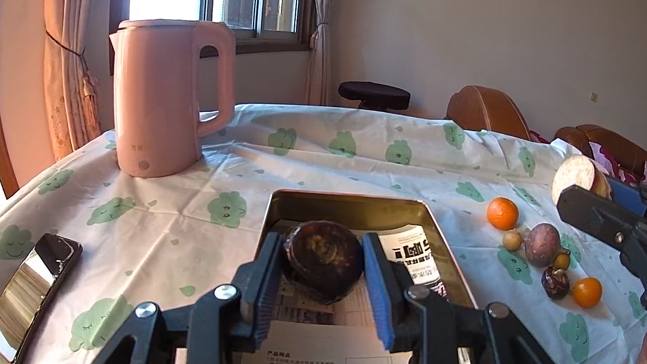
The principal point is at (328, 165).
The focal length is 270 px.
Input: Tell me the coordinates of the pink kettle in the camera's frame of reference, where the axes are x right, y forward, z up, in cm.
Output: (-21.6, 30.9, 6.1)
